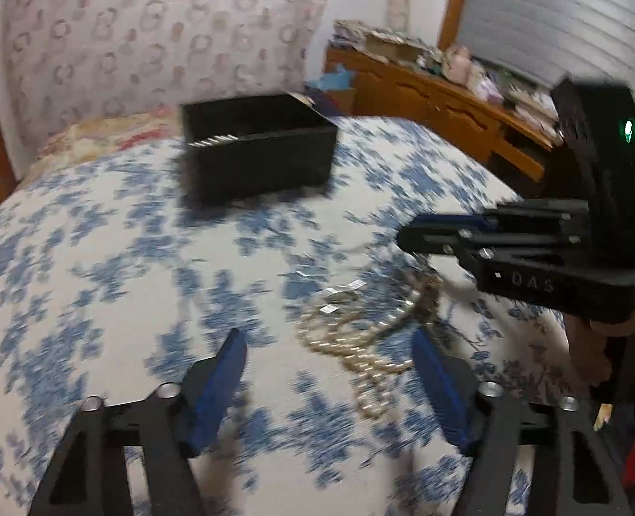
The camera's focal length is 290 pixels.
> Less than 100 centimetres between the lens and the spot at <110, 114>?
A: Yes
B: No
B: No
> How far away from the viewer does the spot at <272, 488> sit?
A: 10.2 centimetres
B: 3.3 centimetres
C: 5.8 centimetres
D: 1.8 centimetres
A: 10.2 centimetres
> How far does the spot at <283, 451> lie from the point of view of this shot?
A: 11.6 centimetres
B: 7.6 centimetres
A: 11.6 centimetres
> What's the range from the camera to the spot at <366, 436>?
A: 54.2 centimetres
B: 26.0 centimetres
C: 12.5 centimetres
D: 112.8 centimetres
C: 12.5 centimetres
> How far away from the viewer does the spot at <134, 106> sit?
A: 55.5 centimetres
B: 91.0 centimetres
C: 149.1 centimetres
C: 149.1 centimetres
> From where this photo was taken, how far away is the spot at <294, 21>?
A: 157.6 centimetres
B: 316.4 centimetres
A: 157.6 centimetres
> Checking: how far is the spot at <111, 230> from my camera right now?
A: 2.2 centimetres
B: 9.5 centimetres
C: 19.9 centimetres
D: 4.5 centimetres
C: 19.9 centimetres
